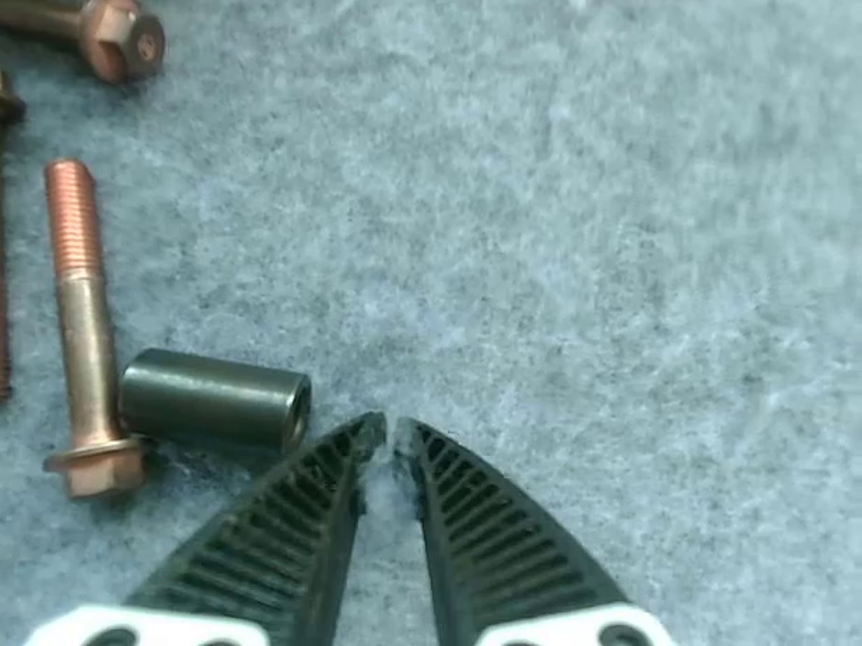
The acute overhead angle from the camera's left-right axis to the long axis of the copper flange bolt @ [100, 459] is 82 degrees.
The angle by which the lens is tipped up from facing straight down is 7 degrees.
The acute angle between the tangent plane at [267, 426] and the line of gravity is 72 degrees.
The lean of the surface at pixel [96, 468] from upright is 85 degrees.
